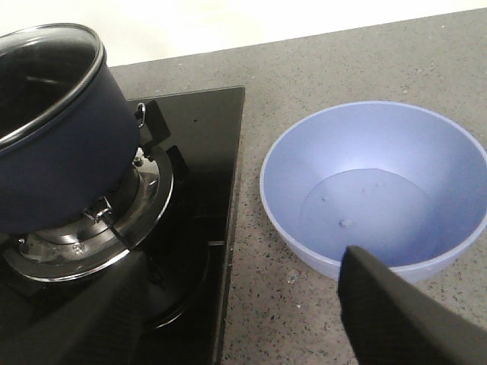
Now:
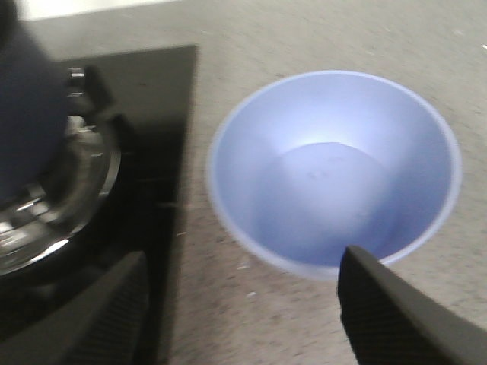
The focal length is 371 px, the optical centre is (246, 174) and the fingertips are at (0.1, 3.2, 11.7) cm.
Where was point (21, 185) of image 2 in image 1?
[96, 197]
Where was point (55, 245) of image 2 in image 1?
[117, 256]
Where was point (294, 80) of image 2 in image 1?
[333, 110]
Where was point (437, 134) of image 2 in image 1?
[474, 157]
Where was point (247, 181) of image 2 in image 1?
[293, 201]
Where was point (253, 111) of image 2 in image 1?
[295, 138]
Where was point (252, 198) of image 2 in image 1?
[298, 216]
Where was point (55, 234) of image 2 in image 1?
[118, 245]
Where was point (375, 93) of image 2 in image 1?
[410, 120]
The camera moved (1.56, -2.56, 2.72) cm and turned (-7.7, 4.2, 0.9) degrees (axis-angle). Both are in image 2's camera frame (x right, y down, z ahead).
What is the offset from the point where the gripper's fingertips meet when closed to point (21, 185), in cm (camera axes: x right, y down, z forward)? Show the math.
Same point in image 1: (96, 197)
Lens distortion: small
Without the rotation = (96, 197) rotated by (7.7, -4.2, -0.9) degrees = (63, 150)
Shift in x = 63 − 21 = 42 px
Pixels from centre = 63 − 246 = -183 px
Depth = (focal length × move right − pixels from centre × move ahead) ÷ shift = (371 × 1.56 − (-183) × 2.72) ÷ 42 = (578.76 − (-497.76)) ÷ 42 = 1076.52 ÷ 42 = 25.6 cm
Right of the camera ≈ -15.3 cm
Down from the camera ≈ 0.8 cm
From the fingertips = (right, down, depth) − fingertips = (-15.3, 0.8, 25.6) − (0.1, 3.2, 11.7) = (-15.4, -2.4, 13.9) cm
Between the fingers? no
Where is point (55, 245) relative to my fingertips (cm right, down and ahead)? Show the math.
Same point in image 1: (117, 256)
Lens distortion: small
Without the rotation = (117, 256) rotated by (7.7, -4.2, -0.9) degrees = (90, 209)
Shift in y = 209 − 245 = -36 px
Pixels from centre = 209 − 174 = 35 px
Depth = (focal length × move down − pixels from centre × move ahead) ÷ shift = (371 × (-2.56) − 35 × 2.72) ÷ (-36) = (-949.76 − 95.2) ÷ (-36) = -1044.96 ÷ (-36) = 29.0 cm
Right of the camera ≈ -14.8 cm
Down from the camera ≈ 5.5 cm
From the fingertips = (right, down, depth) − fingertips = (-14.8, 5.5, 29.0) − (0.1, 3.2, 11.7) = (-14.9, 2.3, 17.3) cm
Between the fingers? no
